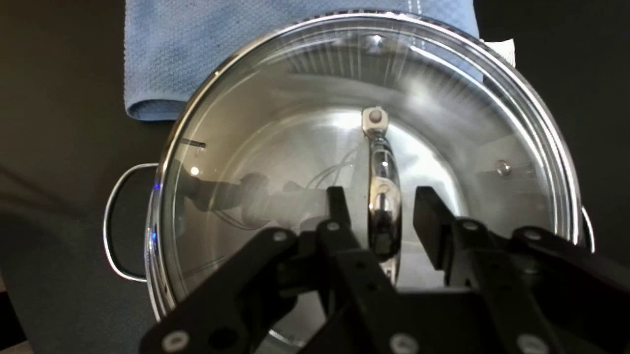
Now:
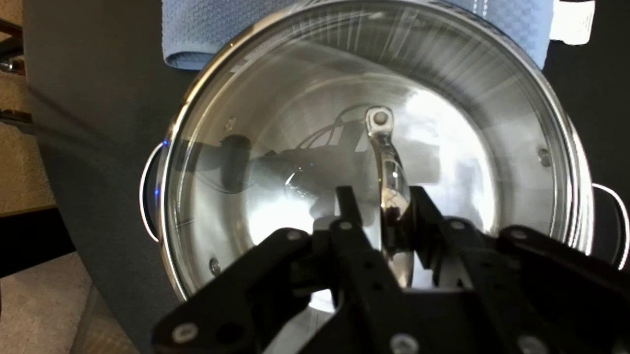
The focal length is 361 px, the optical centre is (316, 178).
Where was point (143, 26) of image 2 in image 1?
[104, 83]
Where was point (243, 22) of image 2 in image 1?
[203, 72]
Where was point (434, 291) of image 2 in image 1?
on the gripper
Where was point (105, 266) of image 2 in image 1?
[55, 339]
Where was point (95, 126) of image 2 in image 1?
[51, 184]
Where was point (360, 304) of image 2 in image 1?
on the gripper
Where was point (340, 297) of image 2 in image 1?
on the gripper
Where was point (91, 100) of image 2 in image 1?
[47, 158]
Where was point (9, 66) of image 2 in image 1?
out of view
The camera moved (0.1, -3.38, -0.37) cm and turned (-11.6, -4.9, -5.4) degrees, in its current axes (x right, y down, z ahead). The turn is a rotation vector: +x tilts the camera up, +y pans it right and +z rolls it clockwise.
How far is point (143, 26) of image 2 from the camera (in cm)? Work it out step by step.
In image 1: (104, 83)
Lens distortion: small
Corrected for the turn = (104, 83) rotated by (11.6, 4.9, 5.4) degrees = (142, -14)
Disparity in y = -14 − 26 = -40 px
Pixels from centre = -14 − 178 = -192 px
Depth = (focal length × move down − pixels from centre × move ahead) / disparity = (361 × (-3.38) − (-192) × (-0.37)) / (-40) = (-1220.18 − 71.04) / (-40) = -1291.22 / (-40) = 32.3 cm
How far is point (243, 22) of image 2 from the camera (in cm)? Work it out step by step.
In image 1: (203, 72)
Lens distortion: small
Corrected for the turn = (203, 72) rotated by (11.6, 4.9, 5.4) degrees = (242, -20)
Disparity in y = -20 − 22 = -42 px
Pixels from centre = -20 − 178 = -198 px
Depth = (focal length × move down − pixels from centre × move ahead) / disparity = (361 × (-3.38) − (-198) × (-0.37)) / (-42) = (-1220.18 − 73.26) / (-42) = -1293.44 / (-42) = 30.8 cm
